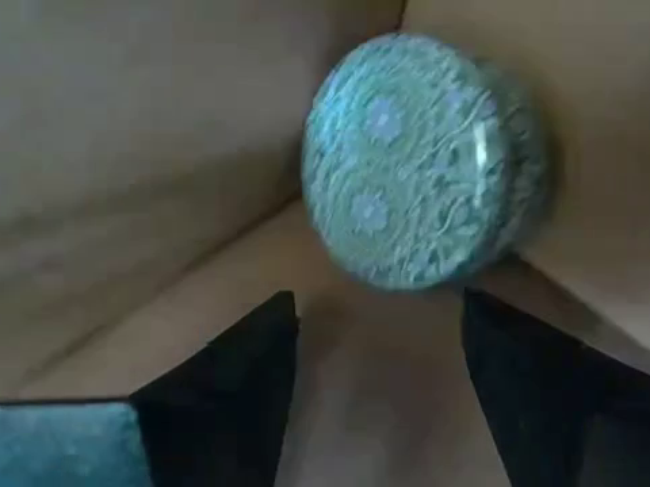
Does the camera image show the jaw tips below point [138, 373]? nope
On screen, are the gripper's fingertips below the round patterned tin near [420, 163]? yep
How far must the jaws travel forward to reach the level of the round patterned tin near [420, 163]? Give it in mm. 13 millimeters
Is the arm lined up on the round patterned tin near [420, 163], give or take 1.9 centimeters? nope
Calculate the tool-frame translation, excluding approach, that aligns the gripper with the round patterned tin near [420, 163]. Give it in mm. 8 millimeters right and 36 millimeters up
